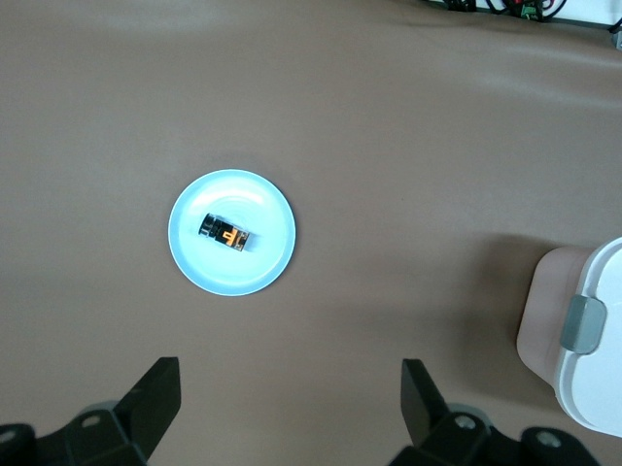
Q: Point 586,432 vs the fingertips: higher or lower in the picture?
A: Lower
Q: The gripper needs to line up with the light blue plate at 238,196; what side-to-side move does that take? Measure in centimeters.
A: 10.3 to the left
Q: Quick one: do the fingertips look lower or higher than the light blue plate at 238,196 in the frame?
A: Lower
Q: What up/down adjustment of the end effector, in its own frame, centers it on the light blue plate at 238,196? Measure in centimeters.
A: 8.7 up
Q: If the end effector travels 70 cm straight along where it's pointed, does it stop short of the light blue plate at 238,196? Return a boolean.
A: False
